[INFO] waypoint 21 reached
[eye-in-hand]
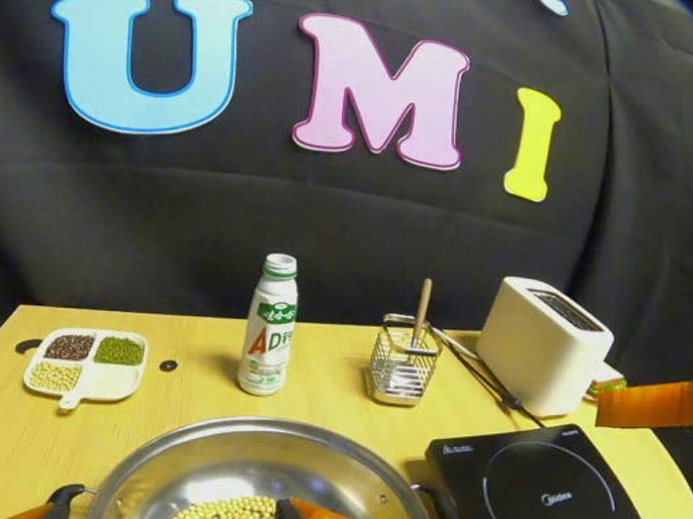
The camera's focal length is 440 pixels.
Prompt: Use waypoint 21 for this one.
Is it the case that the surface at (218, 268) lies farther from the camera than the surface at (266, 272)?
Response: yep

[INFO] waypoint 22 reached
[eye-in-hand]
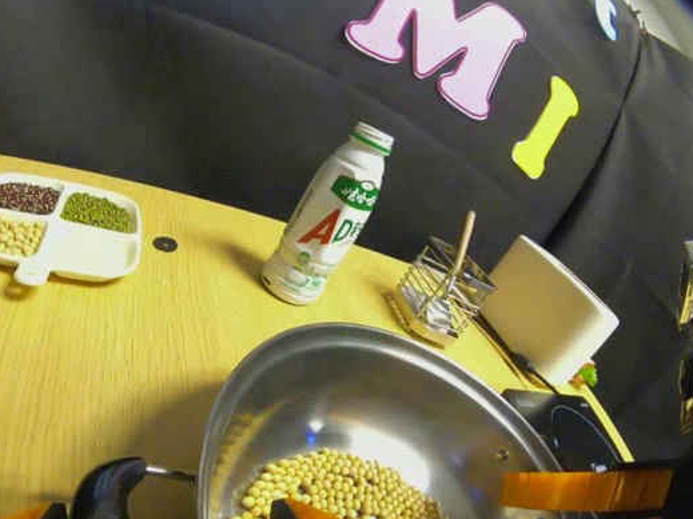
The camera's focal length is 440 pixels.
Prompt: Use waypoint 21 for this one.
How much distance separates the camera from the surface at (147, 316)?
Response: roughly 0.665 metres

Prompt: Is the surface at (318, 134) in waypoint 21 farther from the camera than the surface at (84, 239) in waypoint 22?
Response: yep

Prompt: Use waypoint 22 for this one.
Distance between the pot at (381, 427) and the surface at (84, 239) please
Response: roughly 0.281 metres

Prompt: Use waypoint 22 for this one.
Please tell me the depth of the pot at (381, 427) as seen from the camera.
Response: roughly 0.286 metres

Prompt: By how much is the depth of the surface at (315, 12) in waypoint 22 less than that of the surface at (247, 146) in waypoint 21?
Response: 0.161 metres

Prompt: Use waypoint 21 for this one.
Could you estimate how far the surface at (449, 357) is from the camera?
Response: roughly 0.752 metres

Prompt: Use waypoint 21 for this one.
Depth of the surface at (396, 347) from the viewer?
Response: roughly 0.573 metres

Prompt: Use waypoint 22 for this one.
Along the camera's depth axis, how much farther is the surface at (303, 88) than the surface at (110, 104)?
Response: roughly 0.144 metres

